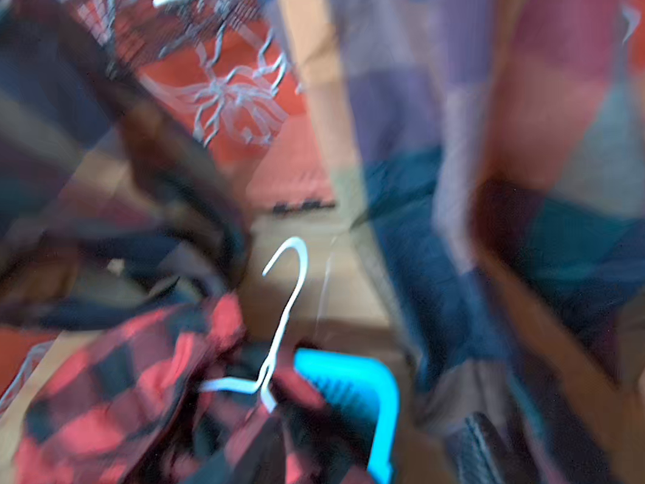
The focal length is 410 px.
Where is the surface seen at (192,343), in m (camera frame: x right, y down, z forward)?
(-0.112, 0.082, 0.392)

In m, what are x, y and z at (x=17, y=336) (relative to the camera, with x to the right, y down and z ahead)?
(-0.533, 0.152, 0.824)

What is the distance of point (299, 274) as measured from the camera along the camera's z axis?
584 mm

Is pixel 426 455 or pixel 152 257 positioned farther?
pixel 152 257

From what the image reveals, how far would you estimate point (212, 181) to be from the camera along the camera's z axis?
68.1 centimetres

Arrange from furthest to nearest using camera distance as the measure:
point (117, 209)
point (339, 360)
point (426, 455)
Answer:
point (117, 209), point (426, 455), point (339, 360)

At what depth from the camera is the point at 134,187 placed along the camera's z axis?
532mm

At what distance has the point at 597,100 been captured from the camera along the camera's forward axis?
134mm

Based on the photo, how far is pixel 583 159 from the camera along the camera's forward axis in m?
0.150

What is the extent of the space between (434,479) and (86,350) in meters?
0.329

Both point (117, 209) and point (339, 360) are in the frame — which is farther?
point (117, 209)

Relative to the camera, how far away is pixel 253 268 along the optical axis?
25.30 inches

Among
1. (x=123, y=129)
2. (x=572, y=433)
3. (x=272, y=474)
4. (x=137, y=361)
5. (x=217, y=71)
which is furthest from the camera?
(x=217, y=71)

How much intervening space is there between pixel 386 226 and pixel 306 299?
0.283 metres

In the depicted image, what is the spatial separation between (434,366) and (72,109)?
50.4cm

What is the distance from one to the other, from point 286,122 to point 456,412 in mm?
567

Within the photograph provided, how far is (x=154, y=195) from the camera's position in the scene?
0.550 m

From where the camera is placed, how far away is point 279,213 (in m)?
0.686

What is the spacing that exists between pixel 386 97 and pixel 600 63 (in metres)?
0.132

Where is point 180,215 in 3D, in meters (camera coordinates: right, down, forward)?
(-0.180, -0.035, 0.560)

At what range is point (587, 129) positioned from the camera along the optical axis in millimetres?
142

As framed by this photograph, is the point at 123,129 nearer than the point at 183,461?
No

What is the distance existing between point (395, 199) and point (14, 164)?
0.442 metres
